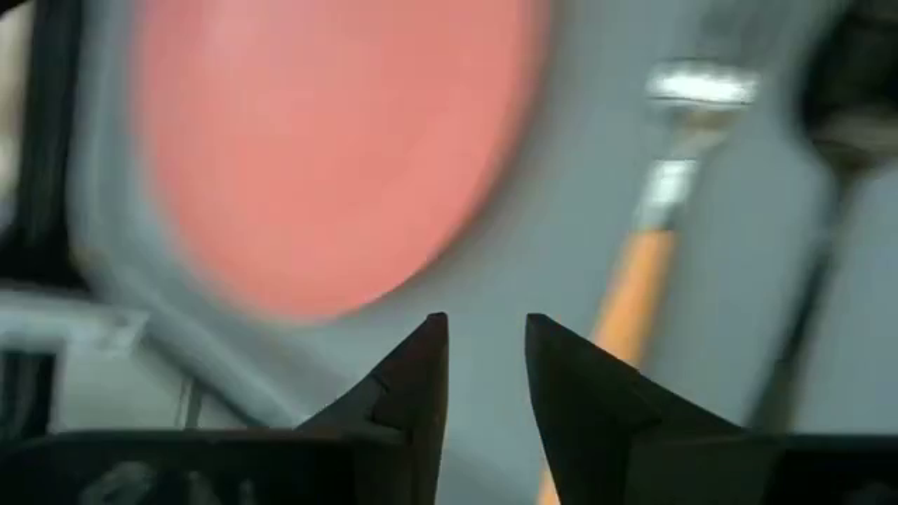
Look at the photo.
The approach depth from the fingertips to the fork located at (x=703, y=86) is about 5.0 cm.
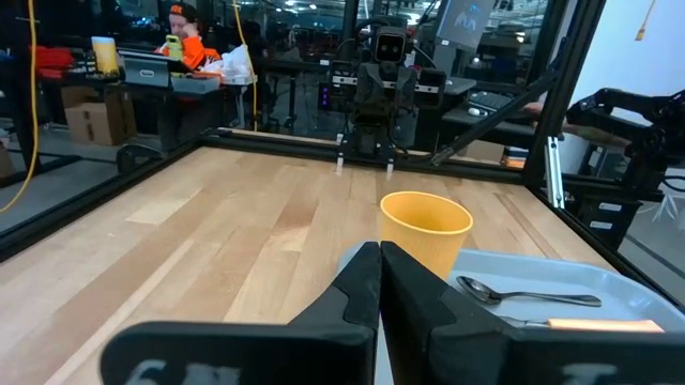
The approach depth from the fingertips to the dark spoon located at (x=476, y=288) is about 21.8 cm.
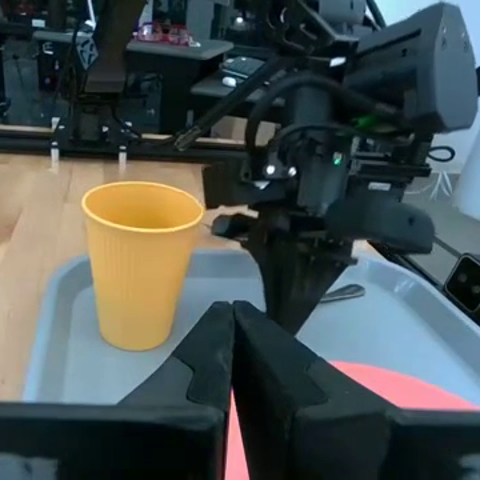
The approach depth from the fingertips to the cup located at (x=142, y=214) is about 21.7 cm.
